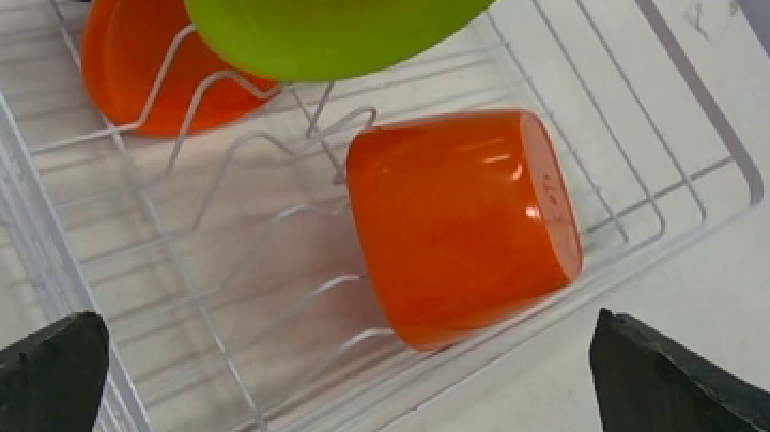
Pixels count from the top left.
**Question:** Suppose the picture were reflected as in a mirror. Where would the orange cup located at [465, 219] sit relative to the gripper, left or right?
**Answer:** Left.

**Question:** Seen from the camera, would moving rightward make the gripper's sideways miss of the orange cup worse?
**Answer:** No.

